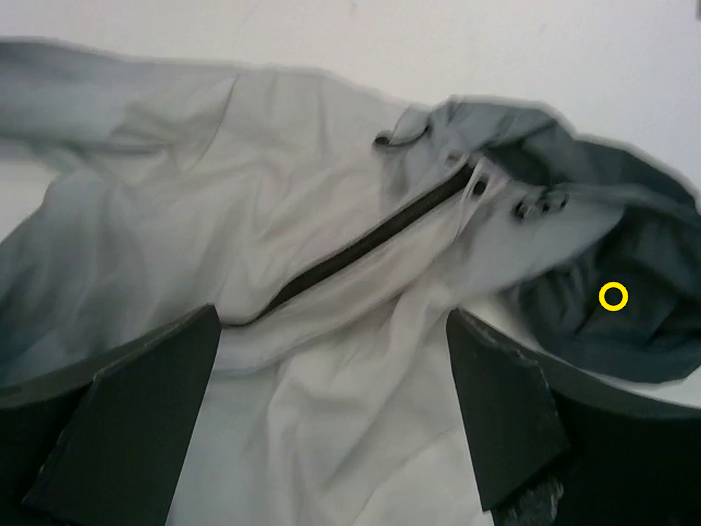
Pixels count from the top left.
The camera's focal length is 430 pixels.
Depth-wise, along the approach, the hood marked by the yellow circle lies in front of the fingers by 8.9 cm.
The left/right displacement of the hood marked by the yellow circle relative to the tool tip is 18.6 cm right.
